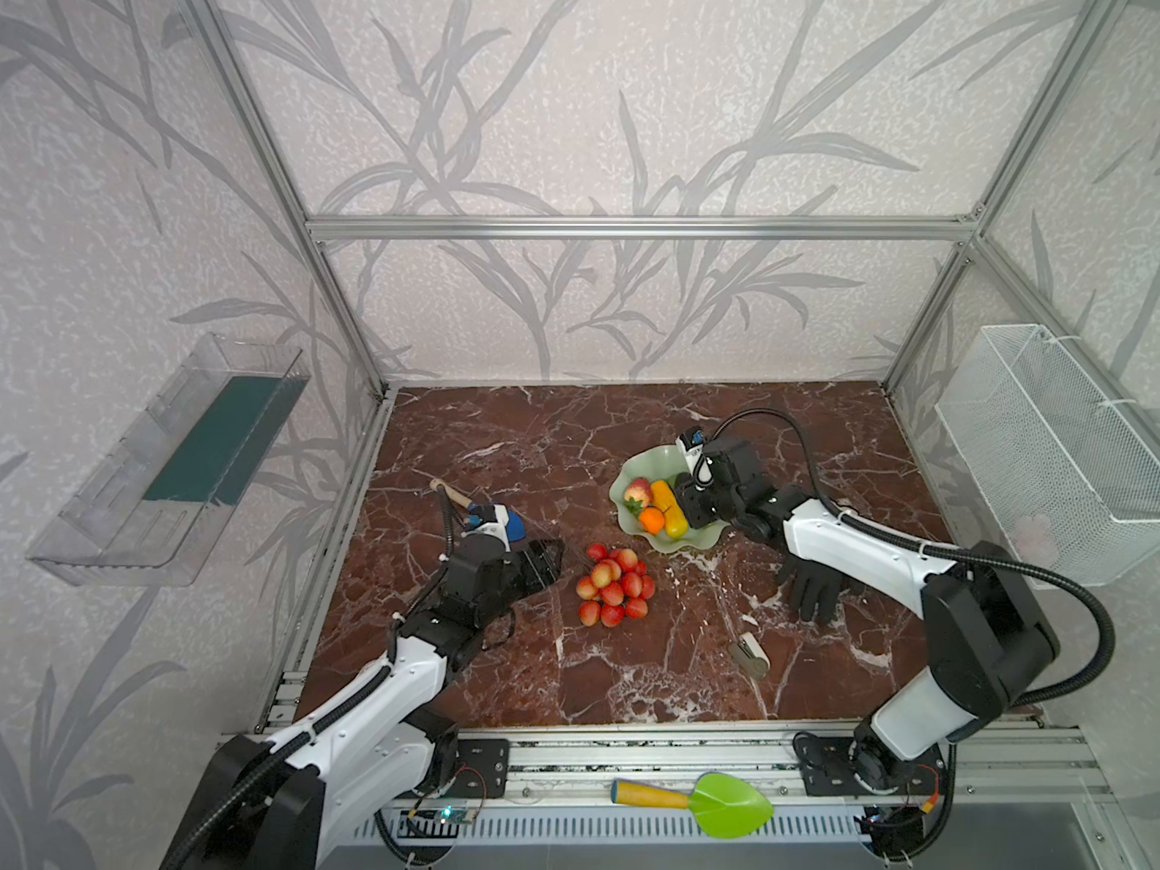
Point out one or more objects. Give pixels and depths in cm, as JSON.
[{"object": "orange tangerine", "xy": [651, 519], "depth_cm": 97.5}, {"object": "green toy shovel", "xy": [723, 805], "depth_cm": 72.5}]
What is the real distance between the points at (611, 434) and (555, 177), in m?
0.506
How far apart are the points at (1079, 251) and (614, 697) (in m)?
0.956
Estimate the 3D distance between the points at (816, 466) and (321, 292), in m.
1.034
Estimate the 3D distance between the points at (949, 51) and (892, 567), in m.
0.764
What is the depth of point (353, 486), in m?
1.103
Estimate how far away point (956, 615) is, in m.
0.452
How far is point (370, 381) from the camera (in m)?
1.233
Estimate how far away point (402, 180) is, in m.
0.916
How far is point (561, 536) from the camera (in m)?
0.995
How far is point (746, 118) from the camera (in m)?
0.850
